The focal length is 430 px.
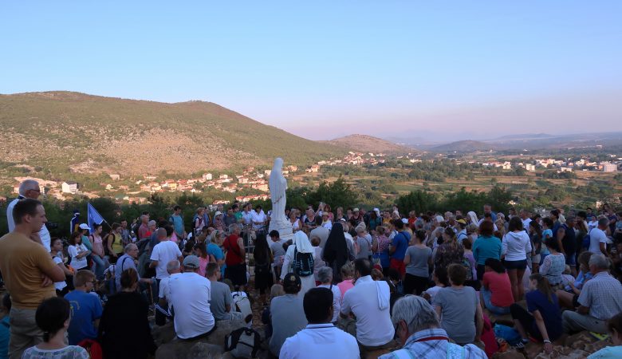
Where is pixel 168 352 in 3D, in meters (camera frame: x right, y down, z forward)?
(-1.64, 1.99, 4.97)

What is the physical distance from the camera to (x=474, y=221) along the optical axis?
34.5 ft

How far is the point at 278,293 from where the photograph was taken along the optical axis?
544 centimetres

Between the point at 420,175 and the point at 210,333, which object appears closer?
the point at 210,333

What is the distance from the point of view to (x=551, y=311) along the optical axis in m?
5.28

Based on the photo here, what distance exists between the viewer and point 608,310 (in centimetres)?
520

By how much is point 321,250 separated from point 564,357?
408 centimetres

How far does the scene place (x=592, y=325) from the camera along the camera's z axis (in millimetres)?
5297

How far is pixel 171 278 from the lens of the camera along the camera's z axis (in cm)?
523

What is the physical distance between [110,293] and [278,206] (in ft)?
17.9

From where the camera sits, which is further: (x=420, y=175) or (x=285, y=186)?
(x=420, y=175)

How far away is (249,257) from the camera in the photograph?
12.3 meters

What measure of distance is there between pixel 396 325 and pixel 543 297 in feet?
10.7

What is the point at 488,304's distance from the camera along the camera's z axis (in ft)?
20.5

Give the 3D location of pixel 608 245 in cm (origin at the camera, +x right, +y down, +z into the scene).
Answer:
(718, 159, 1042)

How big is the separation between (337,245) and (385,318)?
3.01 meters

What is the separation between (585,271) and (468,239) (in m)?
1.82

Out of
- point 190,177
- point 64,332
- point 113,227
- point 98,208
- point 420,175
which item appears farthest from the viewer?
point 420,175

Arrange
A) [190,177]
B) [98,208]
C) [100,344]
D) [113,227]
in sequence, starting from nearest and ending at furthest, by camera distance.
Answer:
1. [100,344]
2. [113,227]
3. [98,208]
4. [190,177]

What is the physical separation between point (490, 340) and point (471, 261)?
2273 millimetres

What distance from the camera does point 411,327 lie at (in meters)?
2.75

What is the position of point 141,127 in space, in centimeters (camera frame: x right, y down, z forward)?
(-2886, -890, 7362)
